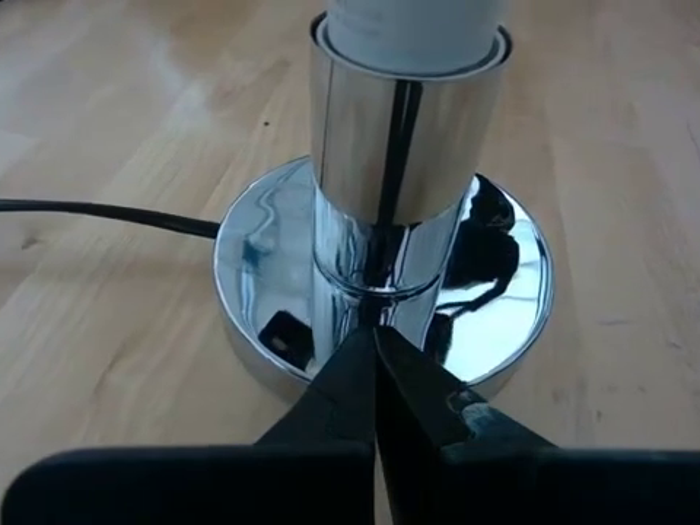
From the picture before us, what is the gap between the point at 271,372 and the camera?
11.9 centimetres

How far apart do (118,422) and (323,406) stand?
0.251 feet

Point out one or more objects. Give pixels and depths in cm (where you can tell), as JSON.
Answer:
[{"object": "shiny silver socket", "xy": [407, 161], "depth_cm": 8.5}, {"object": "black cord", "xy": [19, 206]}]

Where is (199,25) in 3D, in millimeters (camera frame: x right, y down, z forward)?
(-92, -144, 283)

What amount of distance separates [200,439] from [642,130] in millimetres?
230

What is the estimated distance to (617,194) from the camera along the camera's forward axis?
19.3 centimetres

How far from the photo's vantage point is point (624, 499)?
0.122 feet

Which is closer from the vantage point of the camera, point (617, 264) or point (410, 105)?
point (410, 105)

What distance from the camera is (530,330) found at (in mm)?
132

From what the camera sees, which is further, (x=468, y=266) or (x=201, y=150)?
(x=201, y=150)

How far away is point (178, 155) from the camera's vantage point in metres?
0.195

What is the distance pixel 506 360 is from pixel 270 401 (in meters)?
0.063

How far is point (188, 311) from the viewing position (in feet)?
0.462

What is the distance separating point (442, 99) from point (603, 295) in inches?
4.43

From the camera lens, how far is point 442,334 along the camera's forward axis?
126 mm

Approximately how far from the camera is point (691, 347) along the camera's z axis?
0.147m

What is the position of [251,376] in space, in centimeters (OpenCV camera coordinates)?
(-2.7, 3.1, 12.8)

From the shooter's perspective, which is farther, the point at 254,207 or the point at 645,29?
the point at 645,29
